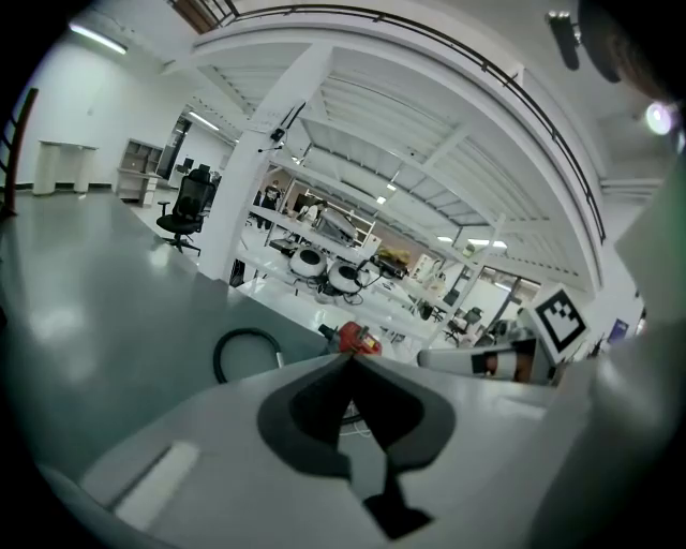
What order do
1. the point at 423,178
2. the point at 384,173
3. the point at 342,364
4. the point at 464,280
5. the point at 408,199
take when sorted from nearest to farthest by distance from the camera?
the point at 342,364 → the point at 423,178 → the point at 384,173 → the point at 408,199 → the point at 464,280

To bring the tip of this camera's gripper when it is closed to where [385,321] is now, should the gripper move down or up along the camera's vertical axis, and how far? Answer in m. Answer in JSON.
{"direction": "down", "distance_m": 0.344}

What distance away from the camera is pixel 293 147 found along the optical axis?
374.4 cm

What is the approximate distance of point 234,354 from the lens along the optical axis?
753 mm

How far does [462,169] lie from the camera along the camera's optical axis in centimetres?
188.0

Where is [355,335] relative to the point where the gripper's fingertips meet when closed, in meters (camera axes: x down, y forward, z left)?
(0.251, 0.667, -0.039)

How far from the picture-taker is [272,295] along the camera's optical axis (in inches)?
68.01

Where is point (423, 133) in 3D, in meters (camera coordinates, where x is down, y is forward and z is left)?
(-1.889, 1.621, -1.043)

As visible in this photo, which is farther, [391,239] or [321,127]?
[391,239]

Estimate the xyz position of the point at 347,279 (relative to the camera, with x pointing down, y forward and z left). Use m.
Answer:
(0.040, 1.275, -0.015)

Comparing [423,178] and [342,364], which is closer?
[342,364]

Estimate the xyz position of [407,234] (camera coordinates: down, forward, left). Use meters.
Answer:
(-0.437, 1.662, -0.673)

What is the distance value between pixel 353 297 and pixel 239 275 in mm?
1346

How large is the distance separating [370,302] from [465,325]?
11.259ft

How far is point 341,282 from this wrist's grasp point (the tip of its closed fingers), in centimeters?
115.8

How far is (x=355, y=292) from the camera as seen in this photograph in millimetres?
1330

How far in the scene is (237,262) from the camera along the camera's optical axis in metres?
1.605

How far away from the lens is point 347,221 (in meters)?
1.402

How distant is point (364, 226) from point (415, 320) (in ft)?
14.912

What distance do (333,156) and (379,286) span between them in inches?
62.29

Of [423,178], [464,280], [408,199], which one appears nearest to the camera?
[423,178]

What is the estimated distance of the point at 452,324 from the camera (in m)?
3.645

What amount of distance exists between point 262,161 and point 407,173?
47.04 inches

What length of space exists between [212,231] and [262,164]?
0.664 m

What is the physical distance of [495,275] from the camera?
12.630ft

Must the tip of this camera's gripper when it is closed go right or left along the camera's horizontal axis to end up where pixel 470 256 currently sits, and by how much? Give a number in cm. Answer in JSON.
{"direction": "right", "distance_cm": 107.6}

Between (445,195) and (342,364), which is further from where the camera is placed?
(445,195)
